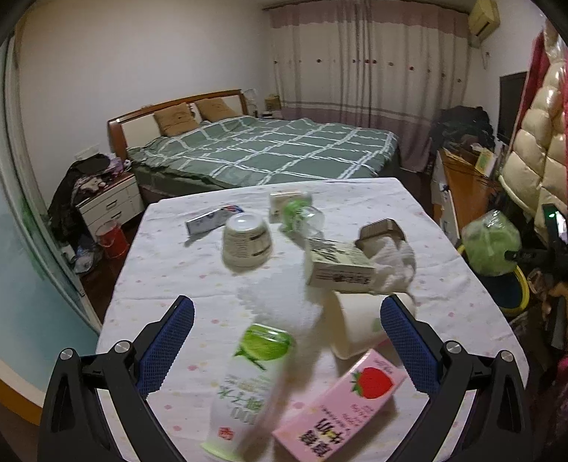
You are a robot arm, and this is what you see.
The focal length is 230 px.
Which is the more distant of the green lime label at (x=265, y=344) and the small printed carton at (x=338, y=266)?
Answer: The small printed carton
what depth is point (x=294, y=198) at
Answer: About 0.432m
What is the distance between the camera and the table at (x=167, y=273)?
Answer: About 0.331m
What's the camera's distance to point (x=270, y=377)?
Answer: About 0.158m
Estimate depth: the upturned bowl at (x=246, y=241).
Answer: About 0.330m
